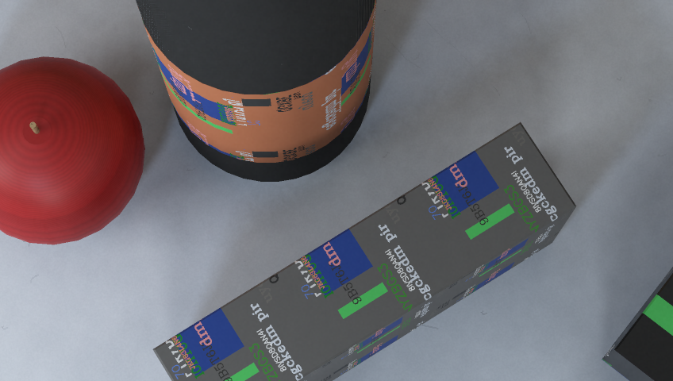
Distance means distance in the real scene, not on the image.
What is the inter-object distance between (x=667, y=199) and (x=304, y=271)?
0.185m

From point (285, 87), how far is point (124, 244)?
0.585 feet

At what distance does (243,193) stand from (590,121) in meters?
0.156

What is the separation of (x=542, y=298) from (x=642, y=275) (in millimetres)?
45

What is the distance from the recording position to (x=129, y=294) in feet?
2.665

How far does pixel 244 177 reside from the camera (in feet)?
2.687

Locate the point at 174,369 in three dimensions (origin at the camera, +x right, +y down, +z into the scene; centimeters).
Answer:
(-6.2, 6.9, 72.0)

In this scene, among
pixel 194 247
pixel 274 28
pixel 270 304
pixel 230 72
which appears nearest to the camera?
pixel 274 28

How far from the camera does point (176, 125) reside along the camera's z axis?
2.713 ft

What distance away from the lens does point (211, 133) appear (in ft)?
2.475

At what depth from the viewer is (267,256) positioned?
2.675ft

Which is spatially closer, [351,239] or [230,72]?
[230,72]

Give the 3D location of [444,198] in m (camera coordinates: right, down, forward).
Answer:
(0.042, 0.003, 0.733)

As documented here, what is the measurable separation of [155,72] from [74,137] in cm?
8.8

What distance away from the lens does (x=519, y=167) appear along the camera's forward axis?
735 mm

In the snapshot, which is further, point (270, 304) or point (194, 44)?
point (270, 304)

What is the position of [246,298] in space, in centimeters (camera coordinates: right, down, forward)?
(-3.5, 4.2, 72.5)

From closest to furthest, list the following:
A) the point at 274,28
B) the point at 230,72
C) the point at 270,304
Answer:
1. the point at 274,28
2. the point at 230,72
3. the point at 270,304

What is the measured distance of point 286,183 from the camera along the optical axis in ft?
2.696

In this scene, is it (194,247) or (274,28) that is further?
(194,247)

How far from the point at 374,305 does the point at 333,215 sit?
102 mm

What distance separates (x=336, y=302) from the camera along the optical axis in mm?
725

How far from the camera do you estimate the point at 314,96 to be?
2.278 ft
